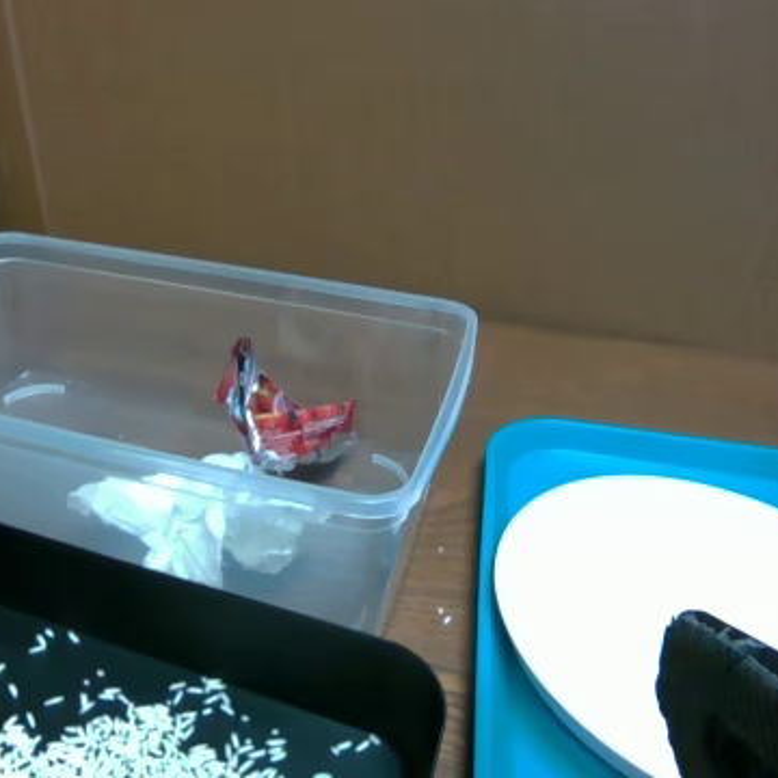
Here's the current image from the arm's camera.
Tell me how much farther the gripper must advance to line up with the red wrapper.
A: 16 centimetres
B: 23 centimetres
B
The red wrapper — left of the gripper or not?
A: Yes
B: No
A
